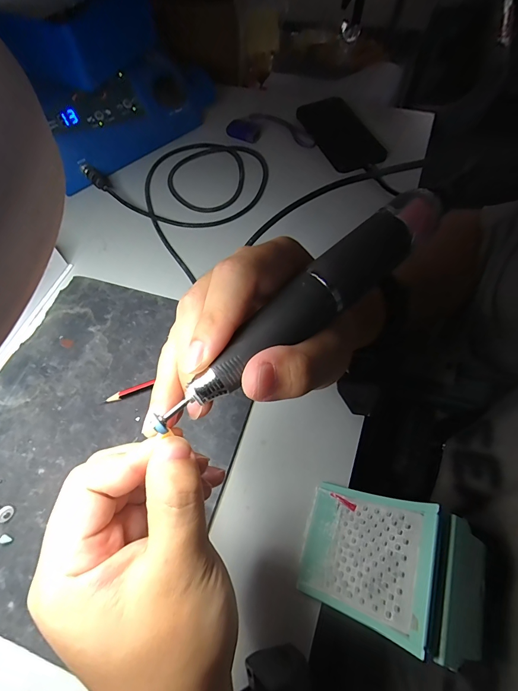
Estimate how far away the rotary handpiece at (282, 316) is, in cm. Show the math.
Endpoints: (156, 430), (436, 198)
True size ≈ 16.4 cm
Size in the image = √((436 − 156)² + (430 − 198)²) = 364 px
Focal length ≈ 330 px
Distance = focal length × true size ÷ size in the image = 330 × 16.4 ÷ 364 = 14.9 cm
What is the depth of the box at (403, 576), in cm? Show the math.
Endpoints: (300, 560), (484, 595)
True size ≈ 12.0 cm
Size in the image = √((484 − 300)² + (595 − 560)²) = 187 px
Distance = focal length × true size ÷ size in the image = 330 × 12.0 ÷ 187 = 21.2 cm
